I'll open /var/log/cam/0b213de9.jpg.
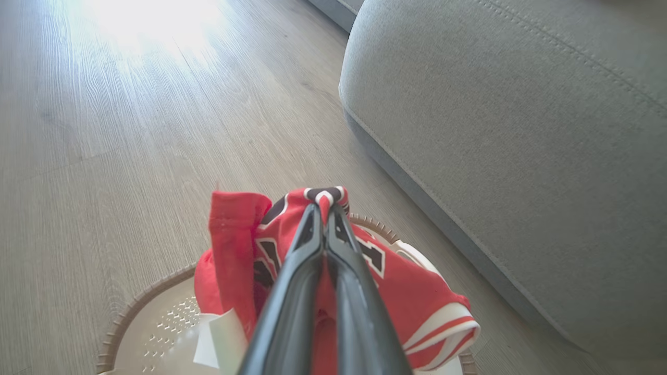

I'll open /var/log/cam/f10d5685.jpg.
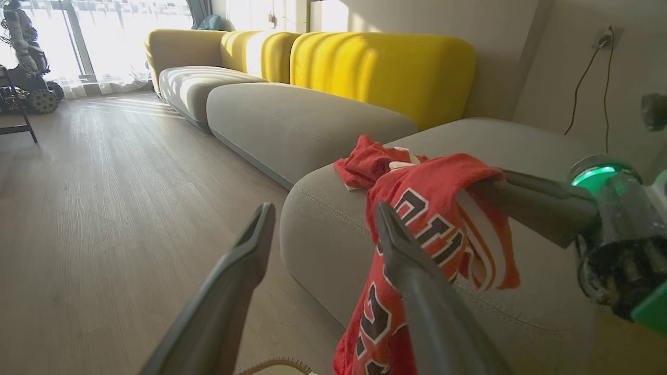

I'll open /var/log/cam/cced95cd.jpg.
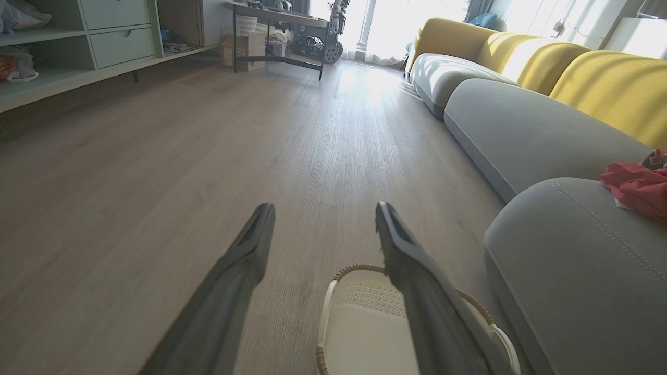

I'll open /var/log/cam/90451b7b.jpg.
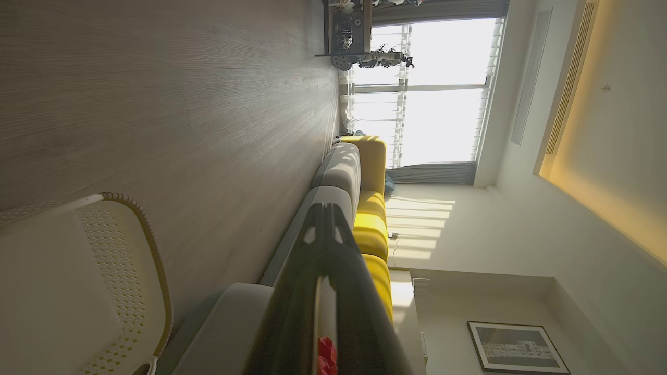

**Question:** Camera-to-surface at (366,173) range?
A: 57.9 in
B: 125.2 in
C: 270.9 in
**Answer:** B

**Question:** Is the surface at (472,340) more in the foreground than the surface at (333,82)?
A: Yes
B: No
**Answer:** A

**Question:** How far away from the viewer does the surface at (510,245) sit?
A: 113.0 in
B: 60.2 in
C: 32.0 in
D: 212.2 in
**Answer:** A

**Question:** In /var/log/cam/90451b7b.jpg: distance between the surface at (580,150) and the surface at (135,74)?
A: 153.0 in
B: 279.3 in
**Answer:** A

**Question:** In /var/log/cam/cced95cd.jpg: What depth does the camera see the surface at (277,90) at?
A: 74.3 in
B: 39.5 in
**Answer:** A

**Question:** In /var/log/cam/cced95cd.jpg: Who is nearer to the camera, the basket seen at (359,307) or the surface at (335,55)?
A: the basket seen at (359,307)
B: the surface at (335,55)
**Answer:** A

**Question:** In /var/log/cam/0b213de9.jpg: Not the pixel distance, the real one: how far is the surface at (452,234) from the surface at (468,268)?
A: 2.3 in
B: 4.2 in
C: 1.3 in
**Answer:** B

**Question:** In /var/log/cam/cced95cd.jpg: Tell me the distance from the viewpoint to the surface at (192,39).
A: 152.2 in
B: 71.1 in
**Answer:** B

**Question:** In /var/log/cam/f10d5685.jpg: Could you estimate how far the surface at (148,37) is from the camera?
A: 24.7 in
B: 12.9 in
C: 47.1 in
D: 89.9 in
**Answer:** D

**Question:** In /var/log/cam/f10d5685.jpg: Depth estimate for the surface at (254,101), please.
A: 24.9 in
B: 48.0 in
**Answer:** B

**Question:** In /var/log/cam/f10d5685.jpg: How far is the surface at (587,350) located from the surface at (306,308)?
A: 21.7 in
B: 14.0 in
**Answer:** A

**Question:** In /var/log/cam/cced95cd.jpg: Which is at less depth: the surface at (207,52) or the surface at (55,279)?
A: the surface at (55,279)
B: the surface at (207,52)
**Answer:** A

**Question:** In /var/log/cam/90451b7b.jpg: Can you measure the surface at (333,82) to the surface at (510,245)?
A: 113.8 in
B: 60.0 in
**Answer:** A

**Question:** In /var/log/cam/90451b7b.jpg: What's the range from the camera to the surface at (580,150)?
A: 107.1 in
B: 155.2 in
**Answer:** A

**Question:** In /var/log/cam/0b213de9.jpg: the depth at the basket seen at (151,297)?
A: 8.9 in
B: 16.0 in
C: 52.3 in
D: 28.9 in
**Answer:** A

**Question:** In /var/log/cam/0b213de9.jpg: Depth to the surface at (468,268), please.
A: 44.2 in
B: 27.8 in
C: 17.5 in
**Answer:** C

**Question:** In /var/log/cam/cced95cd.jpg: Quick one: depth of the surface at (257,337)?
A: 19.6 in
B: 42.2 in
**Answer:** A

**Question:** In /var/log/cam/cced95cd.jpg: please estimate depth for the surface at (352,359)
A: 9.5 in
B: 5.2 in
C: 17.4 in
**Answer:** C

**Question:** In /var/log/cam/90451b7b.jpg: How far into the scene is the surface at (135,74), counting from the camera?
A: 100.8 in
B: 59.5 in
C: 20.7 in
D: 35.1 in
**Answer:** C

